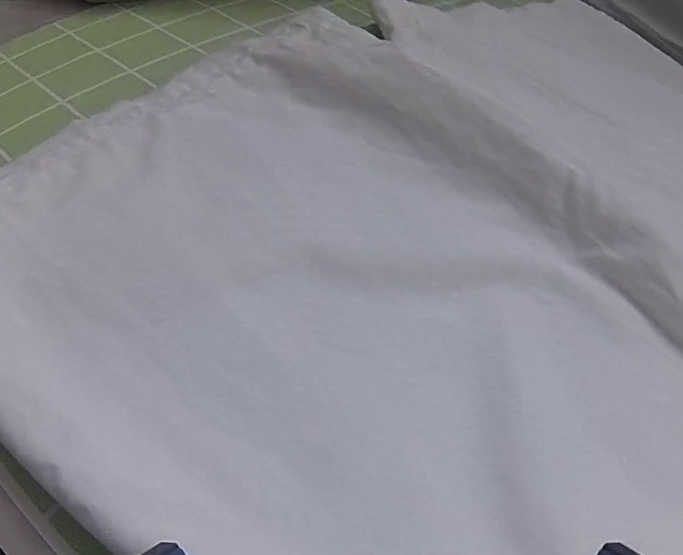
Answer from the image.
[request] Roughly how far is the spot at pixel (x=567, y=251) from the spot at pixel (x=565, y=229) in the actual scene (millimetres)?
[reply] ~12 millimetres
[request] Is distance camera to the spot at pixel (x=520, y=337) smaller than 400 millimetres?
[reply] yes
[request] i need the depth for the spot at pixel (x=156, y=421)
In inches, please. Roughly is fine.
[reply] ~8 inches
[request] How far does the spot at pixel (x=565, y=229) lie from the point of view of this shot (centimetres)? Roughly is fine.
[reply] ~30 centimetres
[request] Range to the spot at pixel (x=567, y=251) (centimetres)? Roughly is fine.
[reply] ~30 centimetres
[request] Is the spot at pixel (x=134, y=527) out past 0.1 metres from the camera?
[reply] yes
